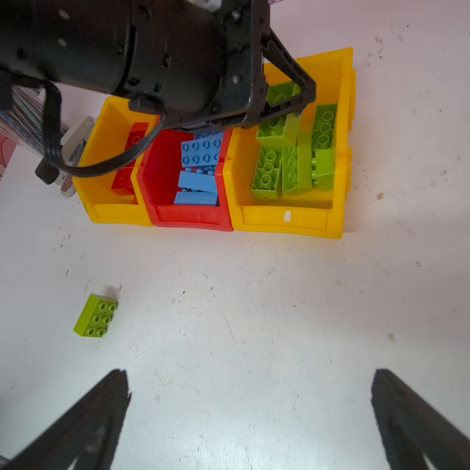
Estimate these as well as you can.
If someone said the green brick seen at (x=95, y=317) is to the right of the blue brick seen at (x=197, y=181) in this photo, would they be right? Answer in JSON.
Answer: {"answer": "no"}
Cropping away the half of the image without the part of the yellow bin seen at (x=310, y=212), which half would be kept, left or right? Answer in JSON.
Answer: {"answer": "right"}
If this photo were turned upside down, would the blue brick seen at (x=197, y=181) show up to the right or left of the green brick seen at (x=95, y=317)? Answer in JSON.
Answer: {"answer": "left"}
